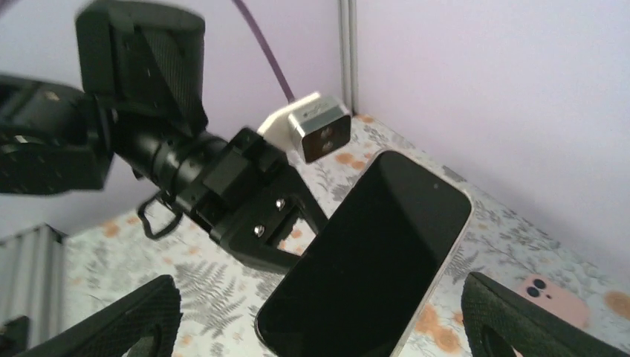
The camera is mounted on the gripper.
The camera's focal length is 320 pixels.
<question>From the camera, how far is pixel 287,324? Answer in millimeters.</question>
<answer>171 millimetres, roughly.</answer>
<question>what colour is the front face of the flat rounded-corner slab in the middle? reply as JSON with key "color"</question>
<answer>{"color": "black"}</answer>
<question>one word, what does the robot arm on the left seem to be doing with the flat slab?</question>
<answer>holding</answer>
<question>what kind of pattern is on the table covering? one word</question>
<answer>floral</answer>
